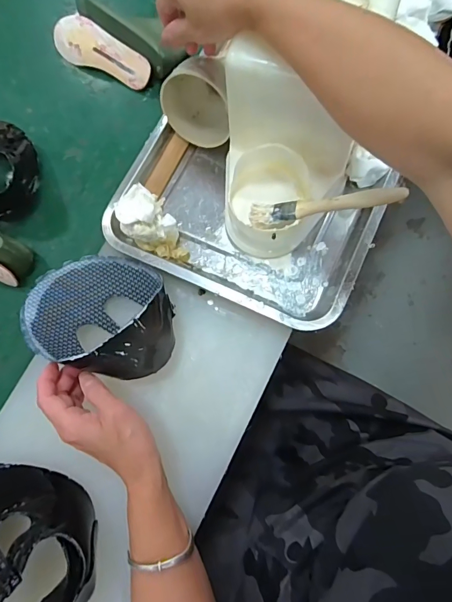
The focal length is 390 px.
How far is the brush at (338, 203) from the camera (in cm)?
38.3
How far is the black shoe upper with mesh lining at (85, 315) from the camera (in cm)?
41.9
